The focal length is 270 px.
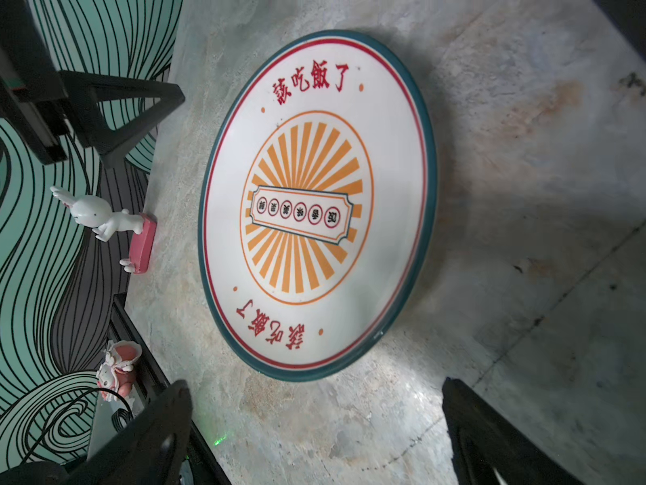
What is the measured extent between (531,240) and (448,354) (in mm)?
58

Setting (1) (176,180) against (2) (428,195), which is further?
(1) (176,180)

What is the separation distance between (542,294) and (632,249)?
0.029 metres

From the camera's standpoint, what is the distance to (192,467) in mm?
239

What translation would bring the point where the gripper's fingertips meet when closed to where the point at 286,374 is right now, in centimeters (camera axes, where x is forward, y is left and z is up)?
(6.2, 1.7, -2.2)

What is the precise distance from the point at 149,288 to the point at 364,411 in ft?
1.067

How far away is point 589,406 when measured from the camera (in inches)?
3.88

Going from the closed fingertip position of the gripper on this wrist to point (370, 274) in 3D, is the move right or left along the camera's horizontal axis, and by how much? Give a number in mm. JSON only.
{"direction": "right", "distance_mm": 29}

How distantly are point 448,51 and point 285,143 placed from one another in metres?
0.115

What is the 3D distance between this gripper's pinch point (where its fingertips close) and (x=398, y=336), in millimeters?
65

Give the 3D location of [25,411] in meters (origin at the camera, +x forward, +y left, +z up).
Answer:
(0.395, 0.444, -0.234)

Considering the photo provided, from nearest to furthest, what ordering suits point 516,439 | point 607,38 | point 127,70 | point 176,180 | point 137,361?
1. point 516,439
2. point 607,38
3. point 176,180
4. point 137,361
5. point 127,70

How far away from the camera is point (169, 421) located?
0.270 feet

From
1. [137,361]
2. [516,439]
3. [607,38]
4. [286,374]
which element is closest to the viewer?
[516,439]

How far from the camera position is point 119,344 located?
0.340 meters

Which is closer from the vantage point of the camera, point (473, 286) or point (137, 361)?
point (473, 286)

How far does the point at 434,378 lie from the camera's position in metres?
0.131

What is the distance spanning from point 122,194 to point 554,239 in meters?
0.510

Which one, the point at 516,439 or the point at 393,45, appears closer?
the point at 516,439

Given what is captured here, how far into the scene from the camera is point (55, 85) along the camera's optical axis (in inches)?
4.99

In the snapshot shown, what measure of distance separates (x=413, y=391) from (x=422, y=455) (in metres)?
0.026

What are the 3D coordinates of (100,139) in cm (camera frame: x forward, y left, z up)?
(18.2, 15.3, 6.7)

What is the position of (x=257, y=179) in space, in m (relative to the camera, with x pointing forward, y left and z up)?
(0.221, 0.054, 0.048)

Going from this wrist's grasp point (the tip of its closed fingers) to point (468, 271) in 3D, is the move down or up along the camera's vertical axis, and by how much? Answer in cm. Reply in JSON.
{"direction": "up", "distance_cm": 3.7}

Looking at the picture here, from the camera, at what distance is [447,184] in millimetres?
133

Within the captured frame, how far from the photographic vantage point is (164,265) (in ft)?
1.079

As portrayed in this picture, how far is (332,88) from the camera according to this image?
0.174 meters
